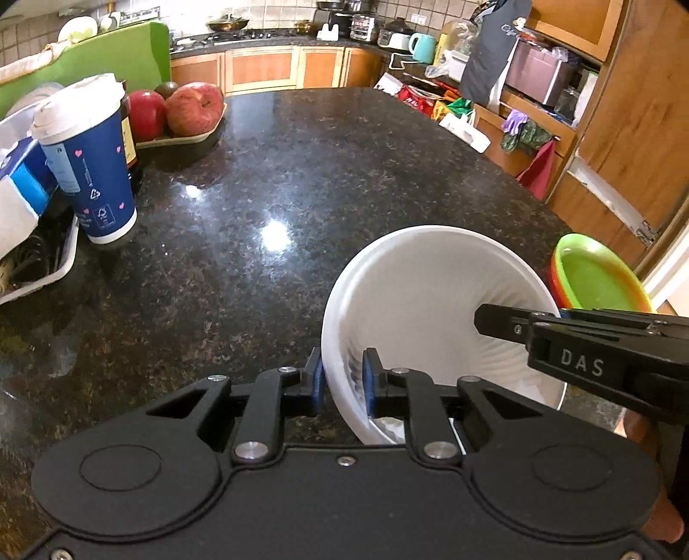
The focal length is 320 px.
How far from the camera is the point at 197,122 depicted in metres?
0.347

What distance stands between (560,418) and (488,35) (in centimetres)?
176.0

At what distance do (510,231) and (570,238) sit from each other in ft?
0.249

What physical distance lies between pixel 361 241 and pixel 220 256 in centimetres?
12.6

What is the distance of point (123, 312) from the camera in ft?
0.666

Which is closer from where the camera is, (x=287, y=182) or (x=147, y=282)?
(x=147, y=282)

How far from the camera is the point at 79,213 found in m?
0.210

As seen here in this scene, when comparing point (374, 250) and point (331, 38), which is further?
point (331, 38)

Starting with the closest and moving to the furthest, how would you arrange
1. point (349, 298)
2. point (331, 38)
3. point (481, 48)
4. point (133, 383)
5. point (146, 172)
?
1. point (349, 298)
2. point (133, 383)
3. point (146, 172)
4. point (481, 48)
5. point (331, 38)

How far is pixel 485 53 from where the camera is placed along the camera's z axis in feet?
3.996

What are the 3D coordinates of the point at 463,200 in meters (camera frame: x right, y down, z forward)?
(0.141, -0.098, 0.372)

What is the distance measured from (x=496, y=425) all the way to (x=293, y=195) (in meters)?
0.302

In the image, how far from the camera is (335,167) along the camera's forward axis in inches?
14.70

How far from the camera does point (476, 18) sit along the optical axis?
1.437 metres

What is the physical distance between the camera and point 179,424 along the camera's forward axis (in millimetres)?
63

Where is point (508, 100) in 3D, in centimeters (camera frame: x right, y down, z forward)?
(81.6, -92.1, 131.8)

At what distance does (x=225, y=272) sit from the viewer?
0.246 meters

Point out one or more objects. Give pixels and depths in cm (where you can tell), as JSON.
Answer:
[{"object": "white ribbed bowl", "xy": [430, 301], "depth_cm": 18.1}, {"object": "white lid", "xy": [77, 107]}, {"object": "dark granite counter", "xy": [279, 172], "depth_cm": 35.1}]
